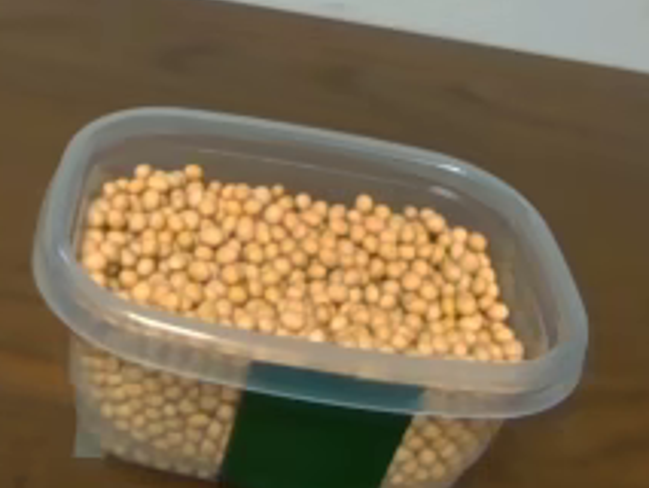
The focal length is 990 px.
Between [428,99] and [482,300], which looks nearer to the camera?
[482,300]

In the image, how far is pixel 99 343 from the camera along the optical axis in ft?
0.83

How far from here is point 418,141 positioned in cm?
51.5

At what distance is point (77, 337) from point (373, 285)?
0.10 metres

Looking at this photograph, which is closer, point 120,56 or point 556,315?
point 556,315

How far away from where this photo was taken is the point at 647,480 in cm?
35.3

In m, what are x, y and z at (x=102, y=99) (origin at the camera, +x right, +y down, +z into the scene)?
(-0.110, -0.071, 0.473)

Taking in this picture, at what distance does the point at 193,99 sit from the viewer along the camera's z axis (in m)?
0.49

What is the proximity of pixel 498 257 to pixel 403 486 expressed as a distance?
0.275 ft

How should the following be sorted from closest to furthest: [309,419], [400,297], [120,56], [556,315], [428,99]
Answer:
1. [309,419]
2. [556,315]
3. [400,297]
4. [120,56]
5. [428,99]

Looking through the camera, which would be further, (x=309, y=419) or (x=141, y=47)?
(x=141, y=47)

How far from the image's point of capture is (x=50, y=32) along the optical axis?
0.52 m

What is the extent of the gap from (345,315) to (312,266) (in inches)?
1.00

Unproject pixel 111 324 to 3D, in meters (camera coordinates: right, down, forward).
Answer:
(-0.055, 0.020, 0.250)

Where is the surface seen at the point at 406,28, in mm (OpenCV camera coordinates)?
(51, -138, 633)

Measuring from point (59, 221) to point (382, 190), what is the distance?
124 mm

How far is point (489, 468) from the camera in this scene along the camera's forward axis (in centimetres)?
34.1

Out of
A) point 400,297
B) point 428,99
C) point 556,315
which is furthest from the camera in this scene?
point 428,99

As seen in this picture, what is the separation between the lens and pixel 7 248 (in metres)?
0.37

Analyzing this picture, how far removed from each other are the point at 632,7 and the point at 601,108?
8.8 centimetres

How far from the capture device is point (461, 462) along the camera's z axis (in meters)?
0.30

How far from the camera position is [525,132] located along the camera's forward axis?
0.55 metres

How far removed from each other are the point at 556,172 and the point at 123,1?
0.859ft
